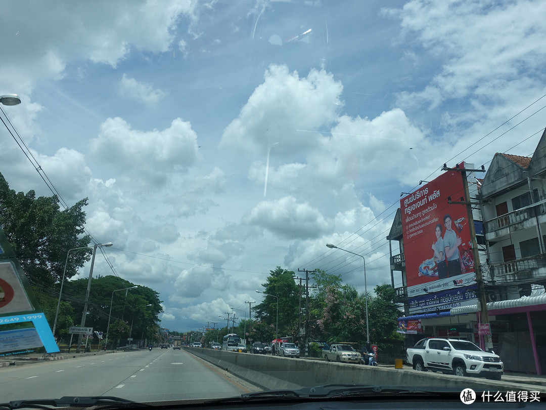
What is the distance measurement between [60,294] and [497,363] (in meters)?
26.5

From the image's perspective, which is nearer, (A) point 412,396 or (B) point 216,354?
(A) point 412,396

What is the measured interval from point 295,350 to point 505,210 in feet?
85.9

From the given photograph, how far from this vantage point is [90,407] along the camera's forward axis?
3.90m

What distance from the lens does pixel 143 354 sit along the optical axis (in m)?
48.7

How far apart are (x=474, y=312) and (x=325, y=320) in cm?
2355

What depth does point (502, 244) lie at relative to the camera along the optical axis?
28.2 metres

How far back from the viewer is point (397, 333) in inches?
1783

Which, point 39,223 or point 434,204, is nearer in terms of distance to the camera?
point 39,223

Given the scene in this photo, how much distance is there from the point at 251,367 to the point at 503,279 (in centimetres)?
1845

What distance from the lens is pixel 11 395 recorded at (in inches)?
381

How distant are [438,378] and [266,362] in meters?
8.24

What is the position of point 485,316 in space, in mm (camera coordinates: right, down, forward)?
(9952, 5195, 19953)

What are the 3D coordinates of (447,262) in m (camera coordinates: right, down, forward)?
(12.64, 4.20, 30.92)

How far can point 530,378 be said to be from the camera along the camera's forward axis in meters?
19.8

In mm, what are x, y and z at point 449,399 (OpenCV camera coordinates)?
(1768, 1940, 4266)

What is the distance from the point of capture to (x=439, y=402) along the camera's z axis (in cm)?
419

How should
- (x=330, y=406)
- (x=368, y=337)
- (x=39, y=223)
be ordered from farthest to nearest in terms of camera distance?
(x=368, y=337), (x=39, y=223), (x=330, y=406)

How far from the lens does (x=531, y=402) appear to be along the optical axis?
4.10m

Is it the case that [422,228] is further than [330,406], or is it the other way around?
[422,228]

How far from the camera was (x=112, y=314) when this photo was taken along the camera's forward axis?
7731cm

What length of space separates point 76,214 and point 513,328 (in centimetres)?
2594

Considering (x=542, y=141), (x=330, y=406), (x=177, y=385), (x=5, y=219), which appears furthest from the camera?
(x=542, y=141)
